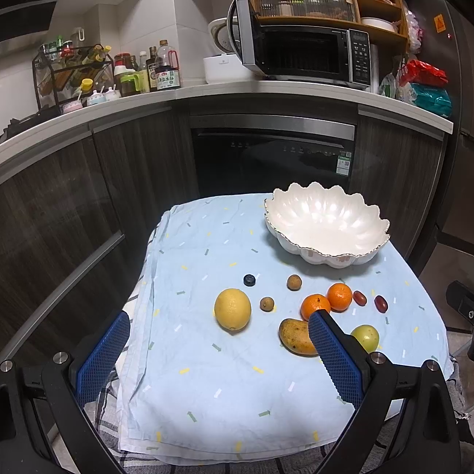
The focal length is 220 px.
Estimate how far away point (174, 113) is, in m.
0.715
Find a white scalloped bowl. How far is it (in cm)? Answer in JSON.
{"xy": [326, 224], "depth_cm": 49.8}
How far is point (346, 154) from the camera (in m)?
0.575
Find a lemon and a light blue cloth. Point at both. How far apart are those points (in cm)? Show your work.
Lemon: at (233, 309), depth ~ 29.7 cm
Light blue cloth: at (222, 365), depth ~ 27.6 cm
Difference in the image plane ~ 7.7 cm
Depth difference = 29.7 - 27.6 = 2.1 cm
Distance = sqrt(difference in the image plane**2 + depth difference**2) = sqrt(7.7**2 + 2.1**2) = 8.0 cm
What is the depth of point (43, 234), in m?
0.412
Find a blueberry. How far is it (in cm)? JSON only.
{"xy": [249, 280], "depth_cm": 38.4}
